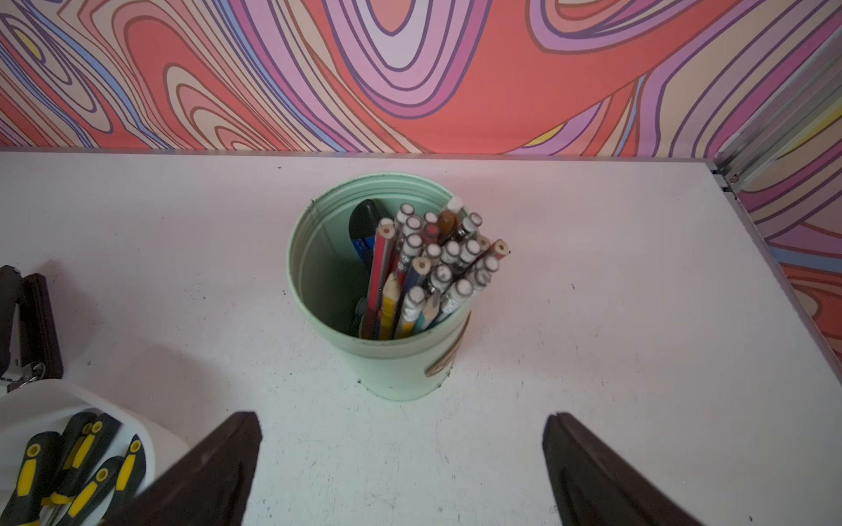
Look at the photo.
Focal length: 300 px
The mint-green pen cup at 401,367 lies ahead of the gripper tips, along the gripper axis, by 6 centimeters.
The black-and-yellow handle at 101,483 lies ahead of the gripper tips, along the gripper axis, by 7 centimeters.
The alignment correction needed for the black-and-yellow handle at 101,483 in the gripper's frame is 25 centimeters to the left and 17 centimeters down.
